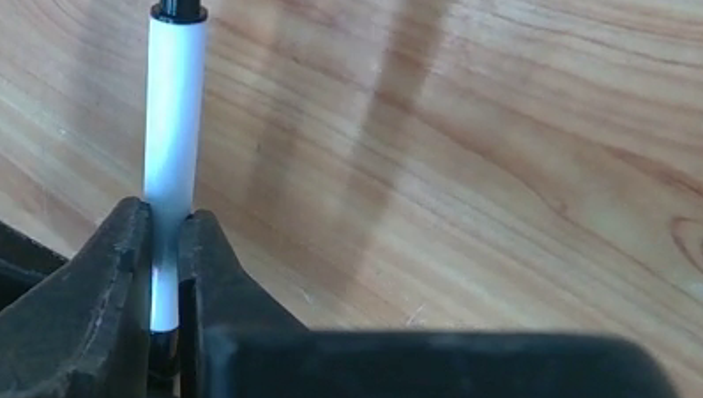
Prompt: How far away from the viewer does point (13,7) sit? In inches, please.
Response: about 8.8 inches

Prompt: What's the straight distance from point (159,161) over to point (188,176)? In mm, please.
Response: about 6 millimetres

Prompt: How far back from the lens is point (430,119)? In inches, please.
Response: about 6.8 inches

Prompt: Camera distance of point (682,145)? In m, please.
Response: about 0.153 metres

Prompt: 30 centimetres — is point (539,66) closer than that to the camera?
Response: yes

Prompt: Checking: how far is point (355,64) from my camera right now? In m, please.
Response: about 0.177 metres

